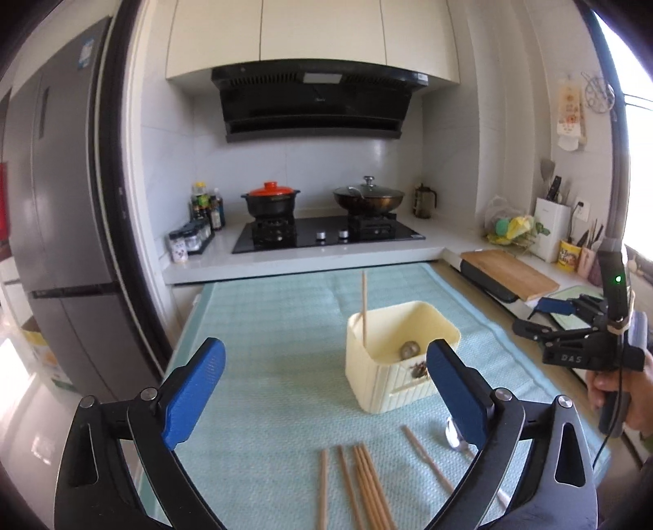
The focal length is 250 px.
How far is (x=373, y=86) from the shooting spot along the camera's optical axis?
910mm

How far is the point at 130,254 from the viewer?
2.050ft

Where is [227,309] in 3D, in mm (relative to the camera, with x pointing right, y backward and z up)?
(-266, -650, -108)

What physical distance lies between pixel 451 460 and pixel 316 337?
0.380m

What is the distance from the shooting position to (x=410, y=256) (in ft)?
2.854

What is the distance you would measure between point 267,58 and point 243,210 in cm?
78.2

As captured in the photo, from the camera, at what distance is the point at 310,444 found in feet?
1.022

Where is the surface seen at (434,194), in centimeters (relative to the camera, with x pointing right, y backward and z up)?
(59.2, -122.0, 40.6)

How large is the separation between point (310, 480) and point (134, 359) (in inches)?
37.27

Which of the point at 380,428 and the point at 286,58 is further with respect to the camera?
the point at 286,58

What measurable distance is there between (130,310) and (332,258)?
75.4 centimetres

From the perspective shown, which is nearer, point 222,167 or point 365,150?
point 222,167

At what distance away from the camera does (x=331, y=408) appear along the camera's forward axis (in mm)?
376

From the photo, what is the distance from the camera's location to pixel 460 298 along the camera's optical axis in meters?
0.667

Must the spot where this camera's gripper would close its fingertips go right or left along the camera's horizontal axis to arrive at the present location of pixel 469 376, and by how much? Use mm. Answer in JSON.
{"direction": "right", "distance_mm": 55}

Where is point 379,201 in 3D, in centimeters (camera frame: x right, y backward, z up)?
(21.8, -96.0, 27.1)

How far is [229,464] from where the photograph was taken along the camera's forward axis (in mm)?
267

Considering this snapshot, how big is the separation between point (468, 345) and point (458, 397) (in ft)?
1.641

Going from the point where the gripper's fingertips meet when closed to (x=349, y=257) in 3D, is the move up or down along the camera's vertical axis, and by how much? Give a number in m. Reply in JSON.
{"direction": "up", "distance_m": 0.077}

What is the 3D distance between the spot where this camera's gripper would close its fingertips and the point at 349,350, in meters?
0.290

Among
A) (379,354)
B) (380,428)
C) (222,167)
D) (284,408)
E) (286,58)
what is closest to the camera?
(380,428)

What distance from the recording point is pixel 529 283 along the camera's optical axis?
0.556 meters

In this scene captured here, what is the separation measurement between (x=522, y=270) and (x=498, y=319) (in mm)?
222

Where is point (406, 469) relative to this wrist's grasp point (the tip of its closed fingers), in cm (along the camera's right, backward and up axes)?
(11.6, -12.6, -24.6)

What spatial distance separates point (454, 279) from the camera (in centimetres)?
77.8

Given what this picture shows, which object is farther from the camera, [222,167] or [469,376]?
[222,167]

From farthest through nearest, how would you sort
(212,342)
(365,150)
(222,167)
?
(365,150), (222,167), (212,342)
